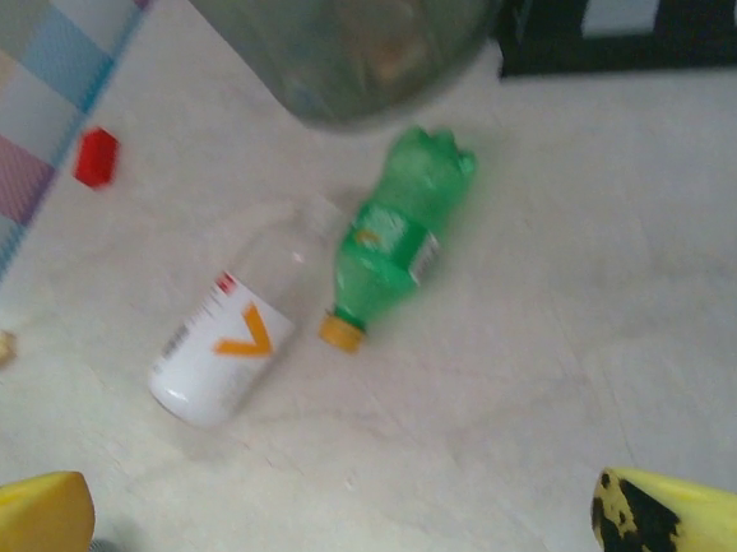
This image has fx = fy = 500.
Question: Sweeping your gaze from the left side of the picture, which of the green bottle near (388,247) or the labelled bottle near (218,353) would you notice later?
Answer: the green bottle

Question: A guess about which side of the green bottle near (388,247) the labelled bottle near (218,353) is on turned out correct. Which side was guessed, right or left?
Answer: left

